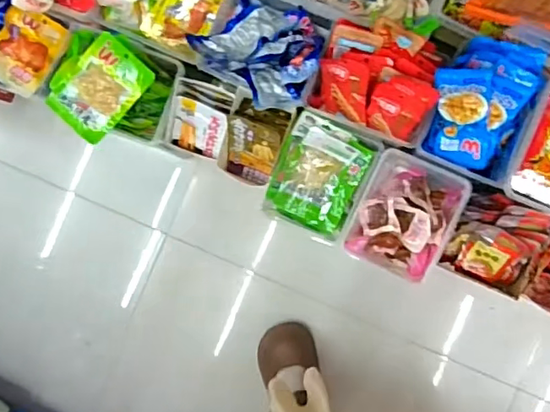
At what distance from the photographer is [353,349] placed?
3.867 feet

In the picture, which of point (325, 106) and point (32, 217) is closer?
point (325, 106)

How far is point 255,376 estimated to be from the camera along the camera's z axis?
113.7 cm

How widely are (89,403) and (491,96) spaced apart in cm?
98.7

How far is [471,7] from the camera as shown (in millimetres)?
671

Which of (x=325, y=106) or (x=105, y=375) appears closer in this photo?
(x=325, y=106)

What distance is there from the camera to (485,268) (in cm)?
94.7

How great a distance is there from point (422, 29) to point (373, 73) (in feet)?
0.373

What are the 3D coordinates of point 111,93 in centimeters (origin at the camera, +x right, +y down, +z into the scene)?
(-26.1, -18.0, 89.1)

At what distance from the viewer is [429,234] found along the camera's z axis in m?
0.914

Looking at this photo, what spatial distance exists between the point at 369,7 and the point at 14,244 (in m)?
1.006

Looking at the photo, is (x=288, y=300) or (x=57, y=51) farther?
(x=288, y=300)

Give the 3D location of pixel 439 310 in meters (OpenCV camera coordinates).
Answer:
(0.353, 0.223, 1.161)

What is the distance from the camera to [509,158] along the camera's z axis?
0.834m

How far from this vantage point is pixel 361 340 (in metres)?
1.181

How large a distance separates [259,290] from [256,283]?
0.062ft

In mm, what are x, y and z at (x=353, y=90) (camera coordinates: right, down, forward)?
(120, -175, 831)

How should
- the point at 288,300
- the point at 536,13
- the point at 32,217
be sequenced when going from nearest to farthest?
the point at 536,13 < the point at 288,300 < the point at 32,217

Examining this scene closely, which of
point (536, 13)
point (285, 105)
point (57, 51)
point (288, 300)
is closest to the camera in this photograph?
point (536, 13)

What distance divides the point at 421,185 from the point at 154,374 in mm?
689

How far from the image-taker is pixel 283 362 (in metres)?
1.051

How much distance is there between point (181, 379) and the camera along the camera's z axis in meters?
1.173

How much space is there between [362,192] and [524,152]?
0.850ft
